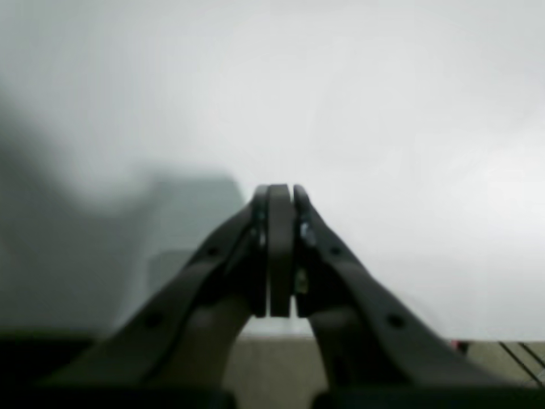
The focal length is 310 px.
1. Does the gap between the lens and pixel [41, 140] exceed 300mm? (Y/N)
N
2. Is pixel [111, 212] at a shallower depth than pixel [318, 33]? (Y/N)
N
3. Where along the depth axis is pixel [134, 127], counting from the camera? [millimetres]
The depth is 163mm.
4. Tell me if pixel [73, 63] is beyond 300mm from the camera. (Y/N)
N
